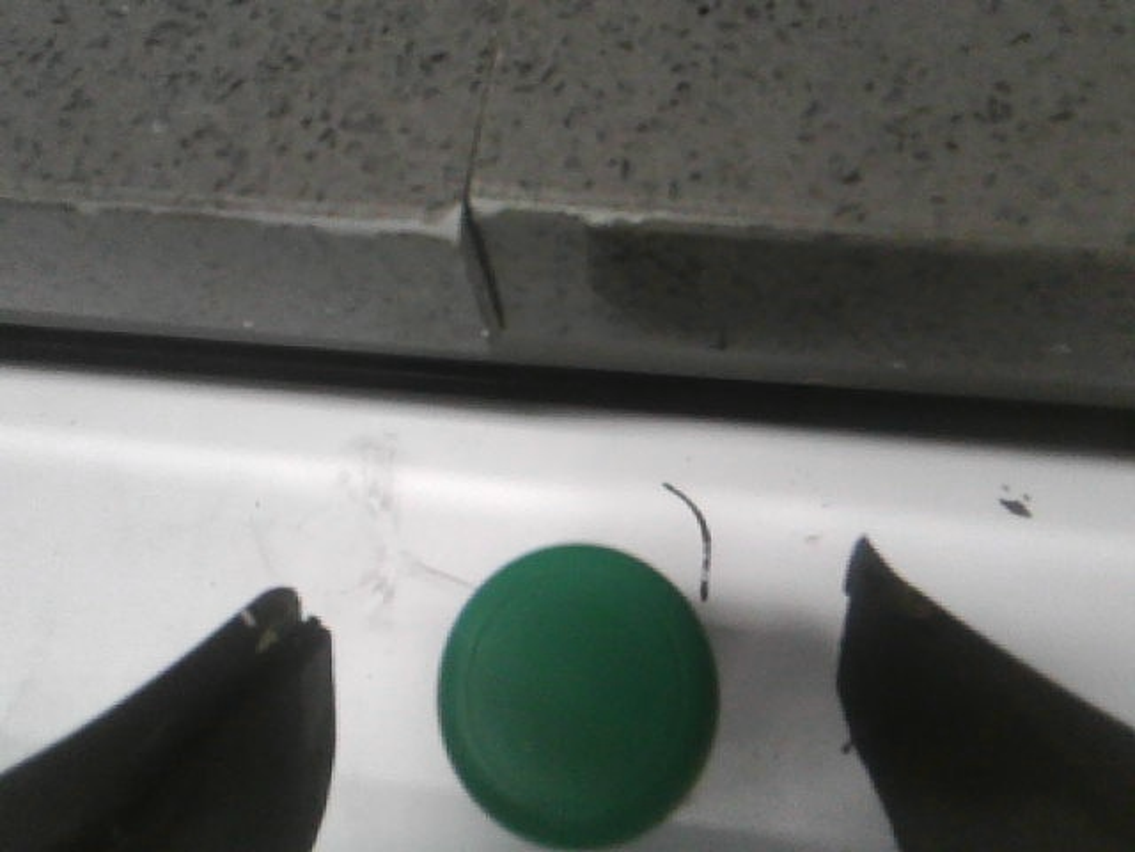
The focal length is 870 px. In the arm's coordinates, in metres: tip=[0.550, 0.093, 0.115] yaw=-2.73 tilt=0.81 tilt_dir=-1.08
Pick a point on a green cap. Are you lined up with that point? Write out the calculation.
Green cap: at (580, 694)
Spot straight below the gripper: (586, 650)
Error right in the image ≈ 0.000 m
Error up in the image ≈ -0.005 m
Image right, in the arm's axes = (cos(yaw), sin(yaw)) = (cos(-2.73), sin(-2.73)) = (-0.916, -0.400)
Image up, in the arm's axes = (-sin(yaw), cos(yaw)) = (0.400, -0.916)
Move = error right × image right + error up × image up = 0.000 × (-0.916, -0.400) + (-0.005) × (0.400, -0.916) = (-0.002, 0.005) m
Goal = tip + move = (0.550, 0.093) + (-0.002, 0.005) = (0.548, 0.098) m
Distance to move = √((-0.002)² + 0.005²) = 0.005 m
Lined up (within 0.02 m)? 0.005 < 0.02, so yes
